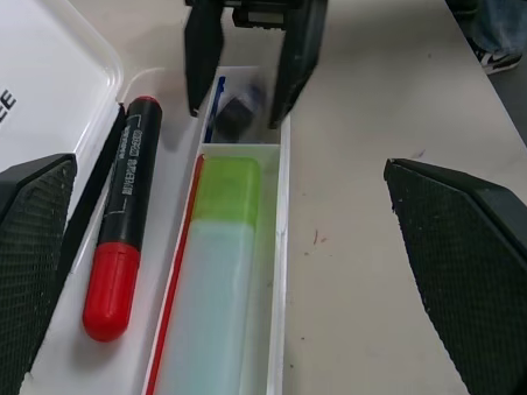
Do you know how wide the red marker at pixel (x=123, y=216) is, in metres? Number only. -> 0.016
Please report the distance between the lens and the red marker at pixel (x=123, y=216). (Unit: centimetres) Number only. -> 17.4
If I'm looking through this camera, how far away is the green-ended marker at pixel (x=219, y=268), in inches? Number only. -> 6.7
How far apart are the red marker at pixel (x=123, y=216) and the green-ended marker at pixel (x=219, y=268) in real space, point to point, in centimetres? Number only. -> 4.1
